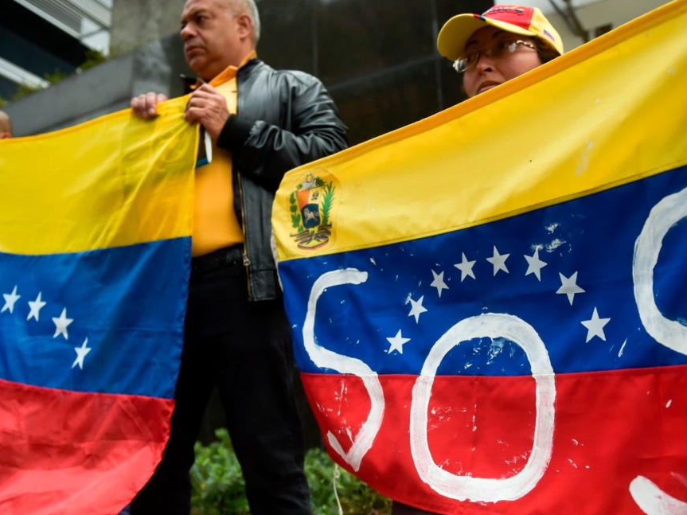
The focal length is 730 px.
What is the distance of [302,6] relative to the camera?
631 centimetres

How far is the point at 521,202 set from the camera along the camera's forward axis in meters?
1.73

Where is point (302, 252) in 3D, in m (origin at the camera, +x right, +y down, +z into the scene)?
(-0.12, -0.01, 2.17)

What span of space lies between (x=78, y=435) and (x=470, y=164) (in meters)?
1.49

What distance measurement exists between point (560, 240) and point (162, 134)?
148 centimetres

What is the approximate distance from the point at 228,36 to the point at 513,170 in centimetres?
130

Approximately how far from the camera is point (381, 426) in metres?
1.87

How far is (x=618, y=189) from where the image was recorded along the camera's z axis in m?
1.56

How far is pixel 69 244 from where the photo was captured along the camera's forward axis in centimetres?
265

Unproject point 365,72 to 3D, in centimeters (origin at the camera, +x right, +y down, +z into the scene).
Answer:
(18, -147, 581)

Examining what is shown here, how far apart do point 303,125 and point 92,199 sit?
83 centimetres

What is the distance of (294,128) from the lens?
98.0 inches

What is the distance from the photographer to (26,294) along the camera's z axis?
2.68m

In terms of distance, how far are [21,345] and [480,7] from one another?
4135 mm

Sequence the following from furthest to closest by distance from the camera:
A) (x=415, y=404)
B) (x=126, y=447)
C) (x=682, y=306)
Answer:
(x=126, y=447), (x=415, y=404), (x=682, y=306)

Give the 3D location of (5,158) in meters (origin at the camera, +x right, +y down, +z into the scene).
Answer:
(-1.37, -0.40, 2.98)

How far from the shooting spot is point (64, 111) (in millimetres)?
7782

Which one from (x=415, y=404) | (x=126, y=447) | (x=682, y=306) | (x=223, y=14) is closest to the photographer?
(x=682, y=306)

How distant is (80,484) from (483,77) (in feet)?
5.51

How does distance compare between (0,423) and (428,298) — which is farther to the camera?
(0,423)

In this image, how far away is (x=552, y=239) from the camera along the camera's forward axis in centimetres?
166

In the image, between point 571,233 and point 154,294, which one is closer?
point 571,233
